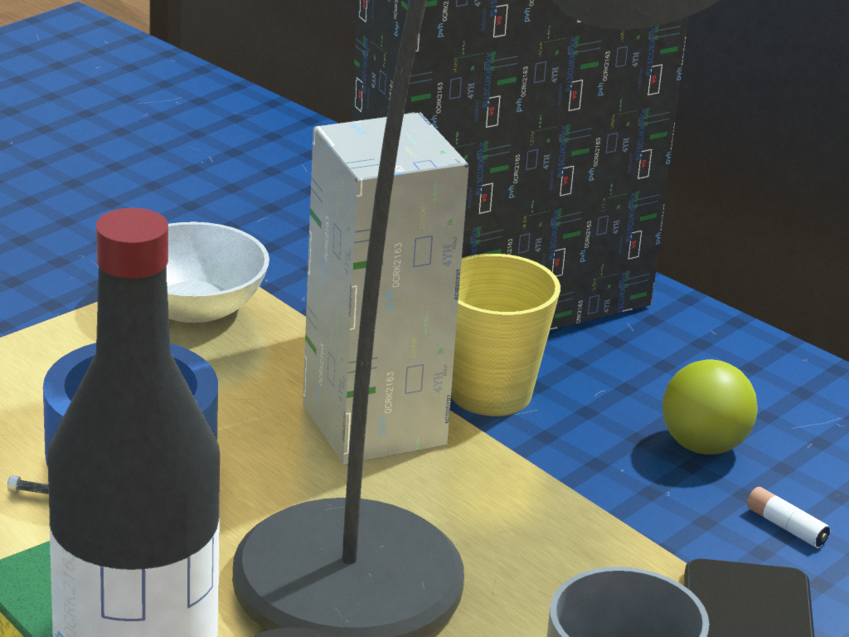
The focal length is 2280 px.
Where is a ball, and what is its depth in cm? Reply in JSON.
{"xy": [710, 406], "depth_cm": 134.0}
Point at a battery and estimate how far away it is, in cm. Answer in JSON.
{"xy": [788, 517], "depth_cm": 130.4}
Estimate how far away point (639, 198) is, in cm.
146.6
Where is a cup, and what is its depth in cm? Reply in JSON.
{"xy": [501, 339], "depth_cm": 136.0}
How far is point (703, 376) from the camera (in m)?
1.35
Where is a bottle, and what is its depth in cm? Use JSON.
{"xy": [133, 463], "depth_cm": 97.8}
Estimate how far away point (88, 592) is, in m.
1.01
